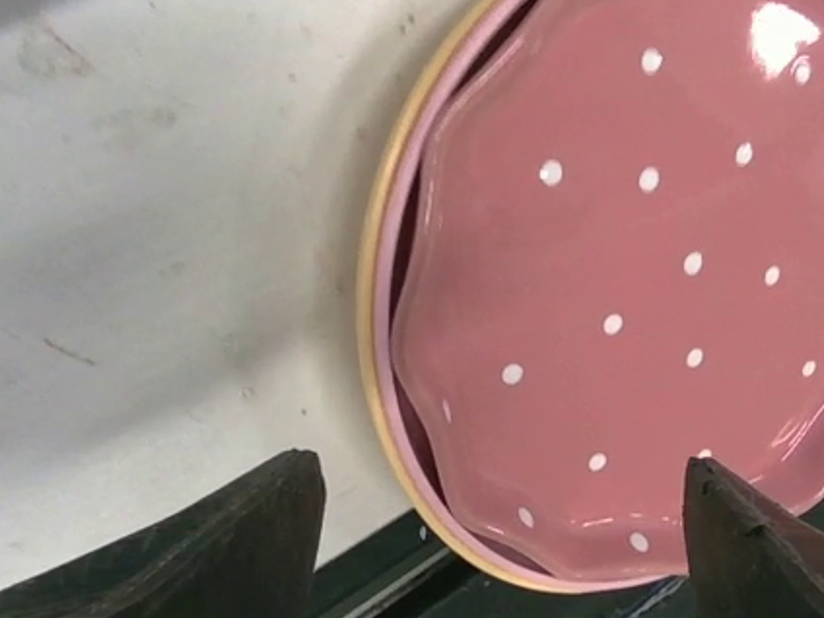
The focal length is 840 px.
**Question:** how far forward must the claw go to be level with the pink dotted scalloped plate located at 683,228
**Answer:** Looks like 10.7 centimetres.

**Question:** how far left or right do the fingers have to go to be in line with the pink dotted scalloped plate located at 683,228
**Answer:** That's 4.8 centimetres to the right.

